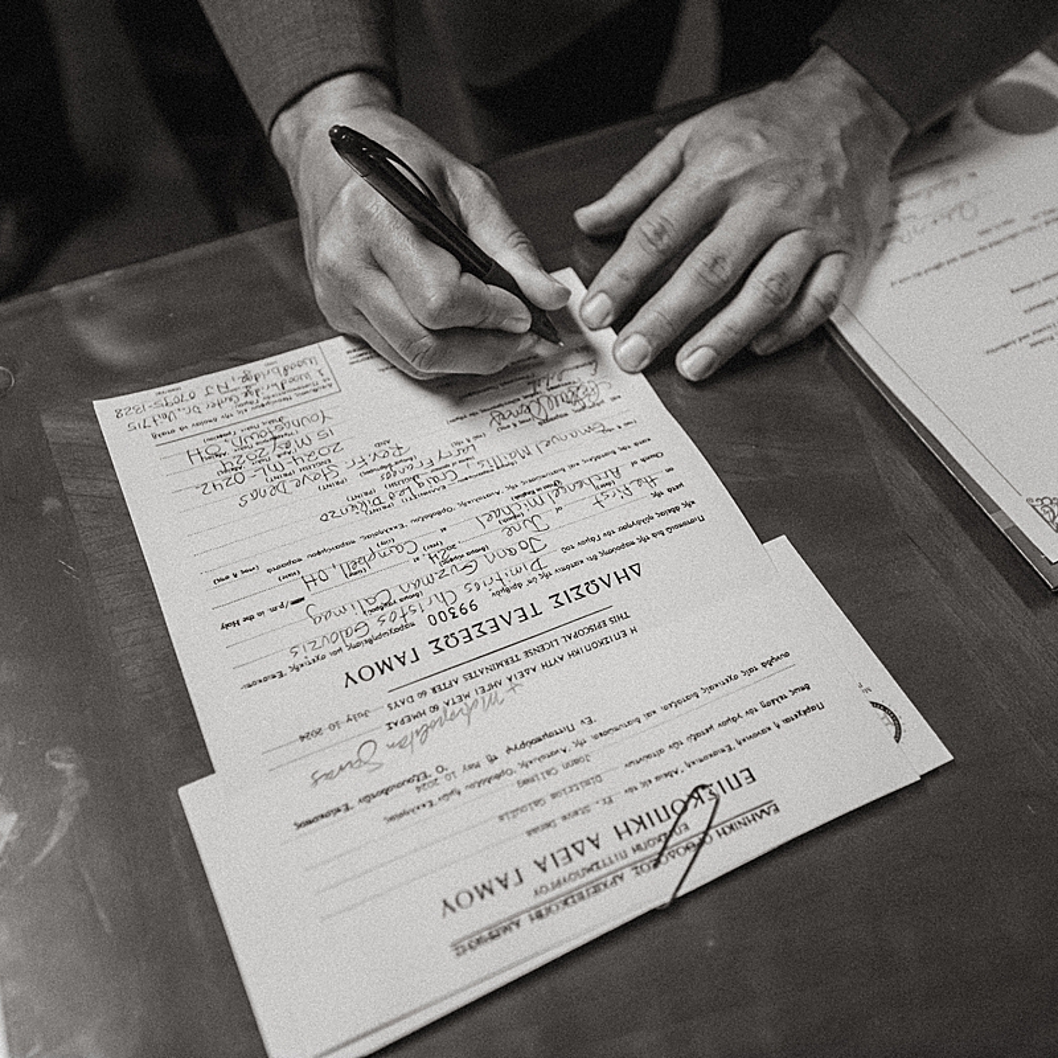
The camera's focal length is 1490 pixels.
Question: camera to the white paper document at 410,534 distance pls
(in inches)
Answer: 21.5 in from the camera.

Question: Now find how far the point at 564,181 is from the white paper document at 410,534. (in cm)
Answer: 20.5 cm

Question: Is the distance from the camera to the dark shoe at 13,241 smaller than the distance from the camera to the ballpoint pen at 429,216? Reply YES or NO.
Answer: NO

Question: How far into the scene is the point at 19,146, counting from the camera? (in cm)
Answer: About 116.7 cm from the camera.

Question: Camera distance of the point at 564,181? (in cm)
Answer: About 66.4 cm from the camera.

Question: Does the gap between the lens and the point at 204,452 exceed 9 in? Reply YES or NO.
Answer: YES

